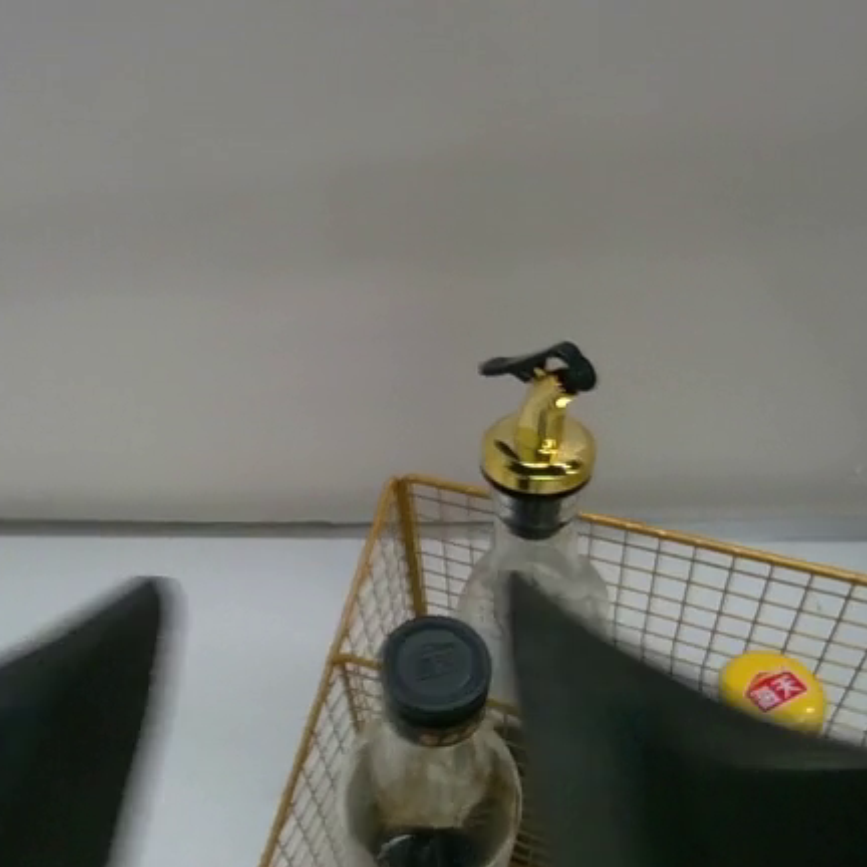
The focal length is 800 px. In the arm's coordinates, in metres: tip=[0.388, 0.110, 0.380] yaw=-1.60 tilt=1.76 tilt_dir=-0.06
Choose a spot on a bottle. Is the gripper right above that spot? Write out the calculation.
Bottle: pixel (430, 793)
Where the gripper would land: below the image
Gap right in the image ≈ 0.006 m
Gap up in the image ≈ 0.025 m
Image right, in the arm's axes = (cos(yaw), sin(yaw)) = (cos(-1.60), sin(-1.60)) = (-0.029, -1.000)
Image up, in the arm's axes = (-sin(yaw), cos(yaw)) = (1.000, -0.029)
Move = gap right × image right + gap up × image up = 0.006 × (-0.029, -1.000) + 0.025 × (1.000, -0.029) = (0.025, -0.007) m
Goal = tip + move = (0.388, 0.110) + (0.025, -0.007) = (0.413, 0.103) m
Distance to move = √(0.025² + (-0.007)²) = 0.026 m
Lined up (within 0.02 m)? 0.026 ≥ 0.02, so no
